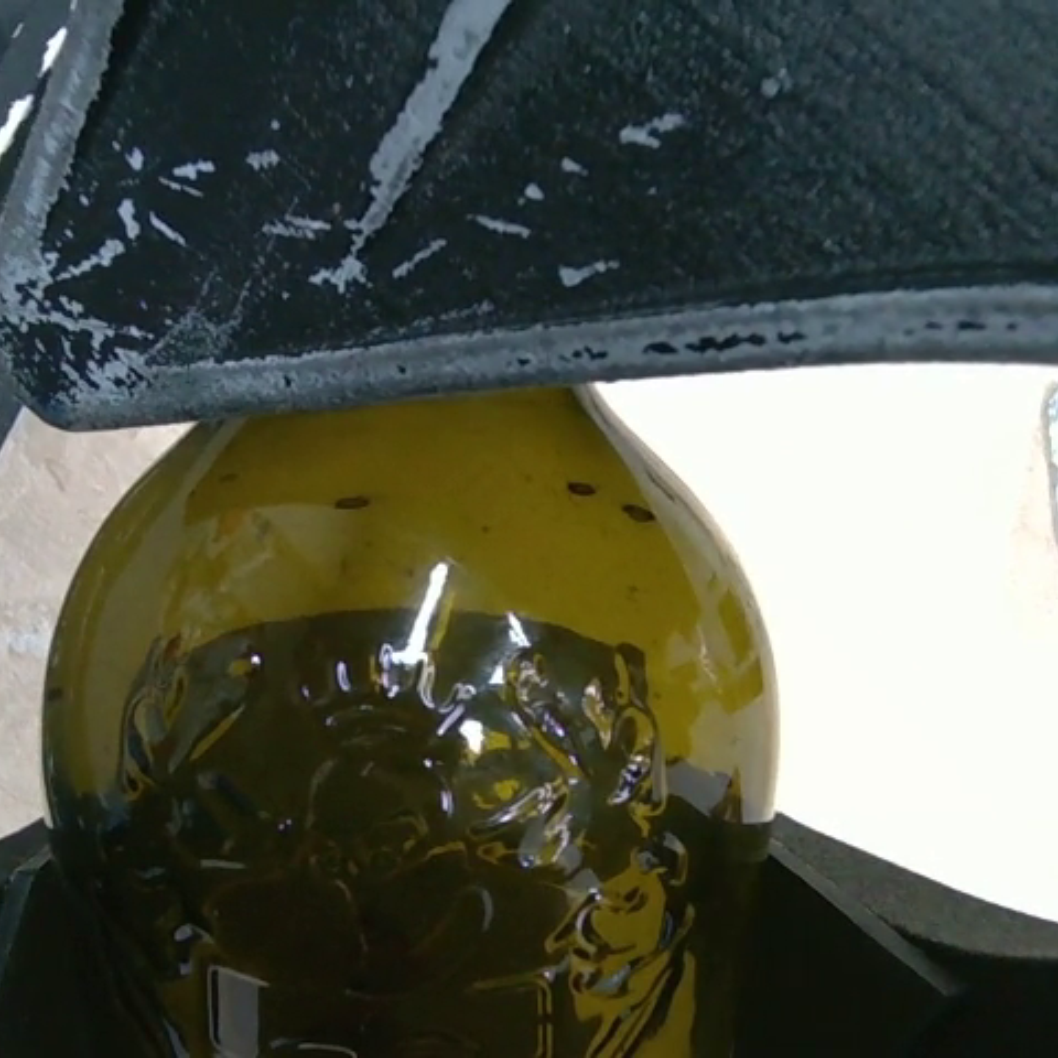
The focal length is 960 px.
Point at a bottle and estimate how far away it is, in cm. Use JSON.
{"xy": [413, 710], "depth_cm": 7.3}
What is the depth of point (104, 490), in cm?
21.7
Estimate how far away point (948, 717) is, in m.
0.284
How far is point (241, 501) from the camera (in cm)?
7.9
